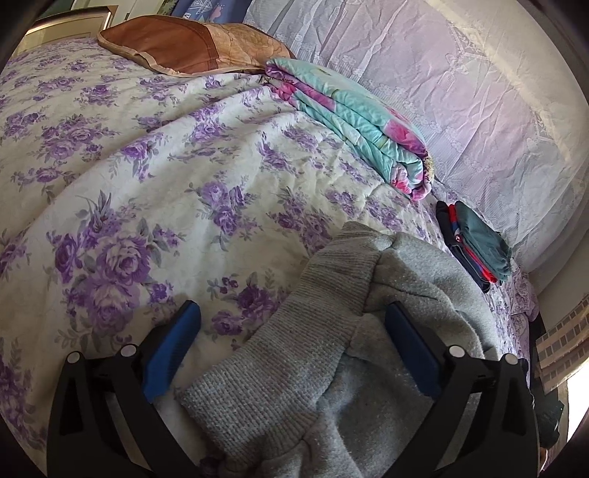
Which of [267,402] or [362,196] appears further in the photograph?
[362,196]

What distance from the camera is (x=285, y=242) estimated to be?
0.163 m

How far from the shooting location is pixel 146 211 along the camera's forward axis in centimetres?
10.8

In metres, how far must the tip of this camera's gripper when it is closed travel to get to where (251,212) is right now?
0.072

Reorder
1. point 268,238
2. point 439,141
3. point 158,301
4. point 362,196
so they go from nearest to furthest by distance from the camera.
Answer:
point 158,301, point 268,238, point 362,196, point 439,141

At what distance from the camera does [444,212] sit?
0.574 meters

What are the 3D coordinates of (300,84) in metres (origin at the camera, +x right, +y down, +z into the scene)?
(0.016, -0.335, 0.397)

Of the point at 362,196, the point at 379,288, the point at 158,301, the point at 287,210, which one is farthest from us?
the point at 362,196

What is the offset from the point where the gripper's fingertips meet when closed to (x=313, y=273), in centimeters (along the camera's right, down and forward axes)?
(1.3, -1.6, 0.0)

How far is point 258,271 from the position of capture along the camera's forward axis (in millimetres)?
134

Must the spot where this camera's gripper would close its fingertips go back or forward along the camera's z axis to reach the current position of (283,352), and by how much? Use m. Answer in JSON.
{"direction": "back", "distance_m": 0.038}

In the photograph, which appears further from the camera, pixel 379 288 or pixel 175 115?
pixel 175 115

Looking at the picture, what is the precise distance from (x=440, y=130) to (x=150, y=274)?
908 millimetres

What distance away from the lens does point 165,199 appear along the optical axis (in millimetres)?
121

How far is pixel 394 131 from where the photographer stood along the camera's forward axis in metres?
0.381

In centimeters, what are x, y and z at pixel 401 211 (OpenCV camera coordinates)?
(17.9, -4.8, 33.8)

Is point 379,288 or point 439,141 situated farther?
point 439,141

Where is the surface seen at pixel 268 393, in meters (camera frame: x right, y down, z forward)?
(-0.010, 0.061, 0.076)

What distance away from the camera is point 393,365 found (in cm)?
8.6

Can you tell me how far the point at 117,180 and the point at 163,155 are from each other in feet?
0.167

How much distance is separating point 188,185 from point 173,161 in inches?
1.40

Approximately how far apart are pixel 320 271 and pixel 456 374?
9.2 cm

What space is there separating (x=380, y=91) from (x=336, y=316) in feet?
2.723

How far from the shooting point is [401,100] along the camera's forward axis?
0.622 m

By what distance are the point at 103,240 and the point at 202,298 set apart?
6.0 centimetres

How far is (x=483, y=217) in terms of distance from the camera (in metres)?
0.643

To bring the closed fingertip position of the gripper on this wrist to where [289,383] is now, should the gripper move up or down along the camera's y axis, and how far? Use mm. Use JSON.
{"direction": "down", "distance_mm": 24}
